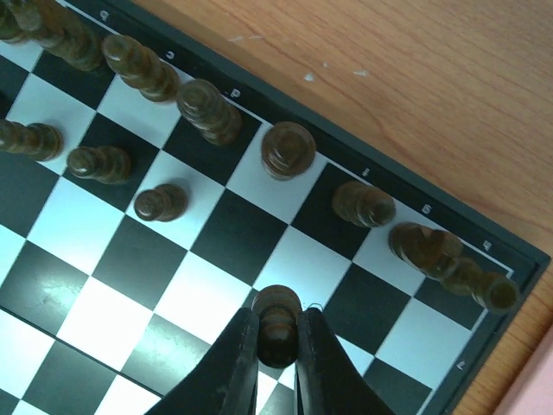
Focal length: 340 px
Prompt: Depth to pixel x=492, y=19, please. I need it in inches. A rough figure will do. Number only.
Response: 6

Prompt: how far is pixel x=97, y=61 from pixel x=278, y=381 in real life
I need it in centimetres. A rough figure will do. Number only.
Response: 16

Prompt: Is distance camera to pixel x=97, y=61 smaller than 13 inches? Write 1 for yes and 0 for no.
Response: 1

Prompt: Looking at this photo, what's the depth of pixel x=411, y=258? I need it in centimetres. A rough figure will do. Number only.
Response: 12

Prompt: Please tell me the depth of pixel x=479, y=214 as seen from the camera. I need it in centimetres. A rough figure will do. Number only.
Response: 15

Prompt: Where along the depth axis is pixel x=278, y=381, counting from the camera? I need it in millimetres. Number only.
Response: 150

